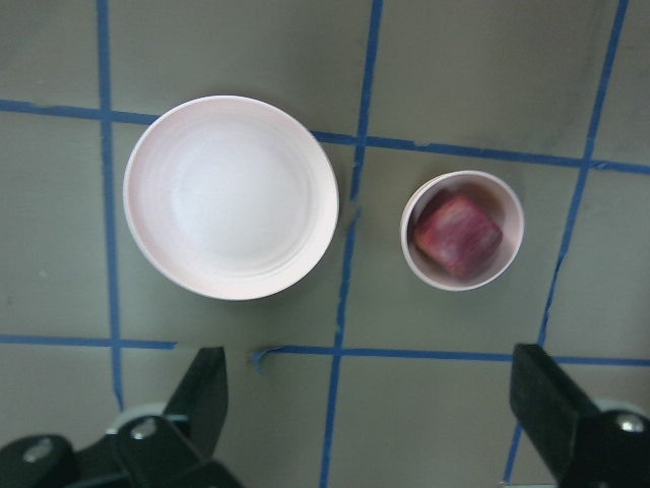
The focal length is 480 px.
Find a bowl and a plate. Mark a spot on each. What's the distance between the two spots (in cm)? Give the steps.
Bowl: at (489, 190), depth ≈ 46.8 cm
Plate: at (231, 193), depth ≈ 46.5 cm
Gap in the image plane ≈ 25.3 cm
Depth gap = 46.8 - 46.5 = 0.3 cm
Straight-line distance = √(gap in the image plane² + depth gap²) = √(25.3² + 0.3²) = 25.3 cm
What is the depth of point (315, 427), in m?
0.56
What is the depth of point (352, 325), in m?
0.53
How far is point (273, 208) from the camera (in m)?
0.47
